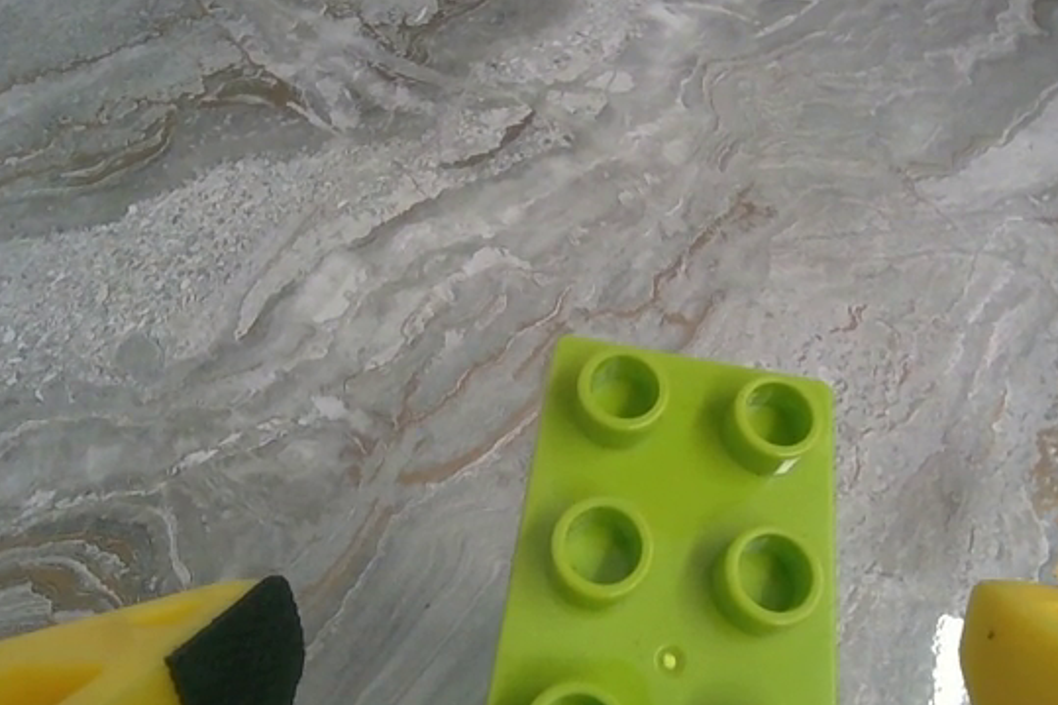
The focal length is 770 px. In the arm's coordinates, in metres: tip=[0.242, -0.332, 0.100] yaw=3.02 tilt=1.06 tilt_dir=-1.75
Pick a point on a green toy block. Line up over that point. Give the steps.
Green toy block: at (664, 676)
Where the gripper would land: (624, 624)
Offset right in the image ≈ 0.001 m
Offset up in the image ≈ -0.011 m
Image right, in the arm's axes = (cos(yaw), sin(yaw)) = (cos(3.02), sin(3.02)) = (-0.993, 0.121)
Image up, in the arm's axes = (-sin(yaw), cos(yaw)) = (-0.121, -0.993)
Move = offset right × image right + offset up × image up = 0.001 × (-0.993, 0.121) + (-0.011) × (-0.121, -0.993) = (0.000, 0.011) m
Target = tip + move = (0.242, -0.332) + (0.000, 0.011) = (0.242, -0.321) m
Length of the move = √(0.000² + 0.011²) = 0.011 m
Already lined up (within 0.02 m)? 0.011 < 0.02, so yes
